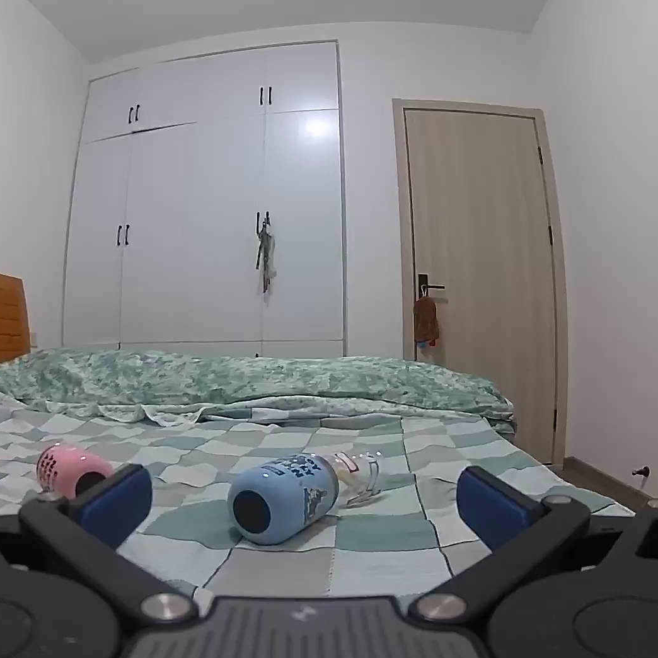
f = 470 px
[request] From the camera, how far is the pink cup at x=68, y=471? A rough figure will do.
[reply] Approximately 47 cm.
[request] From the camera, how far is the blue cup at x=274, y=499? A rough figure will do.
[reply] Approximately 43 cm.
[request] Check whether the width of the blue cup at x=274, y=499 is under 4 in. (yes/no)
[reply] Yes.
